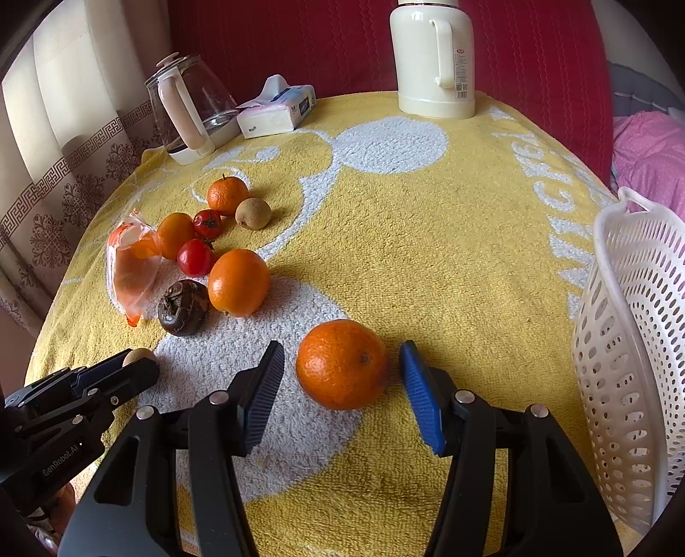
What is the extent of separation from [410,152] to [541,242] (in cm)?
16.0

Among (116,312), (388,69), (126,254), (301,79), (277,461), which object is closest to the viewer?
(277,461)

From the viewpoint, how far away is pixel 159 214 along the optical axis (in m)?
0.274

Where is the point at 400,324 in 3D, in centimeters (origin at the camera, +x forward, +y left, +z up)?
(13.5, -3.2, -2.3)

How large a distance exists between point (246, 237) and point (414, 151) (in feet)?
0.619

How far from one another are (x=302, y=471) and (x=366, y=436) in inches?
1.34

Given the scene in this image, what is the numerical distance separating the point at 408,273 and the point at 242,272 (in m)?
0.096

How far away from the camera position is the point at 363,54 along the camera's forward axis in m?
0.601

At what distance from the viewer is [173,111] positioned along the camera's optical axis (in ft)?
0.834

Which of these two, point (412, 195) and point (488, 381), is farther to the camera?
point (412, 195)

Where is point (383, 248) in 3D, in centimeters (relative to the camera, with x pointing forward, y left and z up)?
(17.0, -2.9, 2.1)

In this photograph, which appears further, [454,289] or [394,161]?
[394,161]

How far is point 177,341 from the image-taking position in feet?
0.507

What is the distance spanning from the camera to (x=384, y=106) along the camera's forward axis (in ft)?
1.181

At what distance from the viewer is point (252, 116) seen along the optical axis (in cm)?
33.1

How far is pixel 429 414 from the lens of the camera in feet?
0.243

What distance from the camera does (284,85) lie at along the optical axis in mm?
363
